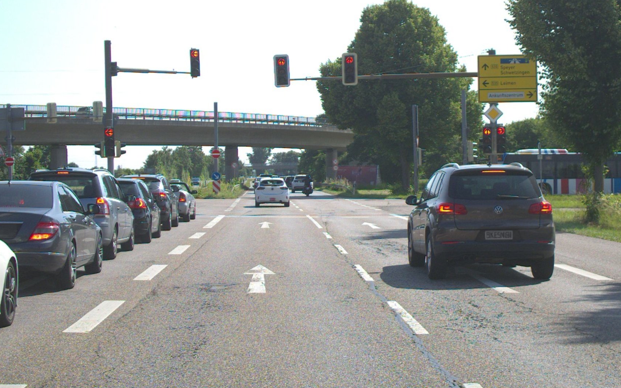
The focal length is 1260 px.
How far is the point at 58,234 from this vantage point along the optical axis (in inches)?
632

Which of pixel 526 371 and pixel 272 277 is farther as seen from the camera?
pixel 272 277

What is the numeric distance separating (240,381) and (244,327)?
322 cm

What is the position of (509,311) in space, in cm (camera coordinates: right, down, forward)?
(224, 131, 1414)

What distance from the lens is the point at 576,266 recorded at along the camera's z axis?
20546mm

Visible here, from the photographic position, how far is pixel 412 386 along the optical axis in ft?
29.5

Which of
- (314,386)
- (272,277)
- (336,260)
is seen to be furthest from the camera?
(336,260)

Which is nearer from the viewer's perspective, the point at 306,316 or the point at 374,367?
the point at 374,367

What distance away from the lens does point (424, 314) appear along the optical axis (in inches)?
537

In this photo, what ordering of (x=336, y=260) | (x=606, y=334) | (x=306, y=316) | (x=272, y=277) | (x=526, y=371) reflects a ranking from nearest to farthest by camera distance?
1. (x=526, y=371)
2. (x=606, y=334)
3. (x=306, y=316)
4. (x=272, y=277)
5. (x=336, y=260)

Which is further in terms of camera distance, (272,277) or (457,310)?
(272,277)

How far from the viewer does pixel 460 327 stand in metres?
12.5

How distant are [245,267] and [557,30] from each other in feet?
73.5

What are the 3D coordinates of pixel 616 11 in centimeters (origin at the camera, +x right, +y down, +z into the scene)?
(924, -545, 3803)

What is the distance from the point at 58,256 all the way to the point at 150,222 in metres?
12.0

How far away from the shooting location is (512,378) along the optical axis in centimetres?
933

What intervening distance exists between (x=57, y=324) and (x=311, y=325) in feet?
8.39

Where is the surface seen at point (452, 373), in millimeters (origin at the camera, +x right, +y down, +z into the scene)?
(1102, 1379, 9737)

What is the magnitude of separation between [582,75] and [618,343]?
90.7ft

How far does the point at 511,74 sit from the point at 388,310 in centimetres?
4037

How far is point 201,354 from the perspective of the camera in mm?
10554

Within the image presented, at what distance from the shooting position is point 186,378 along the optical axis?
9.35 meters

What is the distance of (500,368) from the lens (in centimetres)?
980
